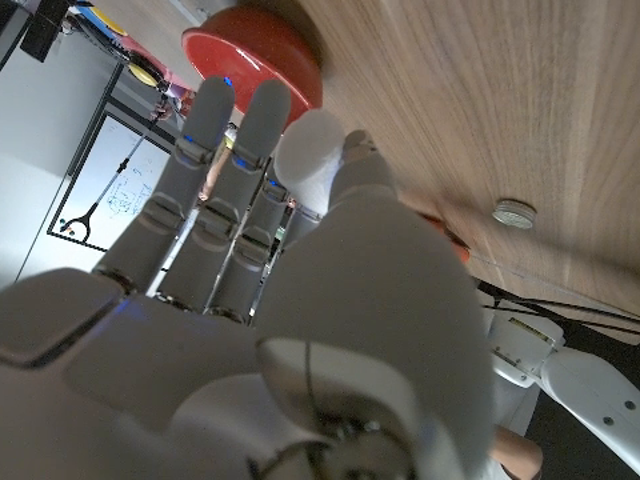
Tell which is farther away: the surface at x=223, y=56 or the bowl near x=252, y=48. the surface at x=223, y=56
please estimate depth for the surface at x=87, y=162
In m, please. approx. 1.615 m
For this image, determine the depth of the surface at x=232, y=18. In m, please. approx. 0.241 m
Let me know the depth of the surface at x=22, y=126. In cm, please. approx. 152.4 cm
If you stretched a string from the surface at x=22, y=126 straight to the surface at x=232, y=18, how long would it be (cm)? approx. 218.7 cm
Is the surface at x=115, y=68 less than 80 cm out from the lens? no
